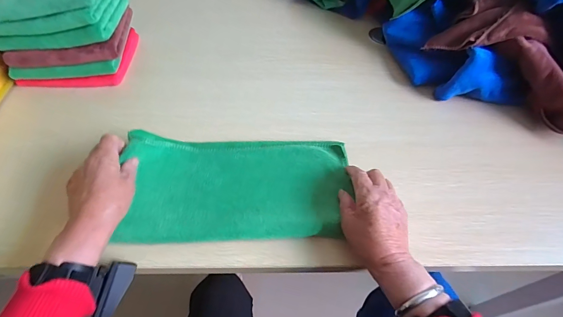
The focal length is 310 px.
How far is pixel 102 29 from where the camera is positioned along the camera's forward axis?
0.502 m

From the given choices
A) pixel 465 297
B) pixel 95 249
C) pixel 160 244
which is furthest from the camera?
pixel 465 297

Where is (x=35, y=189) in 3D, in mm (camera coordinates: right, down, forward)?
(-345, 43, 431)

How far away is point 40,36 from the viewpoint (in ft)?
1.588

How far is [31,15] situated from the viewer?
46.5 centimetres

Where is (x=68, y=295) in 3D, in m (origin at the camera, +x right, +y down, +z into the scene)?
(-0.197, 0.126, 0.284)

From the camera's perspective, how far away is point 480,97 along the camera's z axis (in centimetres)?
57.1

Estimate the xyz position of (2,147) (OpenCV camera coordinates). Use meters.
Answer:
(-0.423, -0.017, 0.466)

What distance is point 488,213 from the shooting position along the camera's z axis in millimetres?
429

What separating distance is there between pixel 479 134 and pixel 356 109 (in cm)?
21.5

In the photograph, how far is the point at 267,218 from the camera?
395mm

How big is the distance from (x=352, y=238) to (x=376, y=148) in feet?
0.647

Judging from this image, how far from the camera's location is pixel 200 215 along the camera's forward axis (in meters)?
0.397

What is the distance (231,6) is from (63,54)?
1.620 feet

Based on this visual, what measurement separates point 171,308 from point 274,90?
0.493m

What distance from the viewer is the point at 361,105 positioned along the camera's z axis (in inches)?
21.90

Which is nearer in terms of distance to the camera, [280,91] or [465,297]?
[280,91]

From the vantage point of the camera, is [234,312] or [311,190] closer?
[311,190]

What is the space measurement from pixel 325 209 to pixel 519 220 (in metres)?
0.275

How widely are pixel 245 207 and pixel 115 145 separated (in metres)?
0.179

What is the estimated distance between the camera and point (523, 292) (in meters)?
0.871

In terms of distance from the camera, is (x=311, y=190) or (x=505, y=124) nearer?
(x=311, y=190)

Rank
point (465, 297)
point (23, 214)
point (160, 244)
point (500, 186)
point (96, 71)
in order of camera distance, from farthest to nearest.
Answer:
point (465, 297)
point (96, 71)
point (500, 186)
point (23, 214)
point (160, 244)
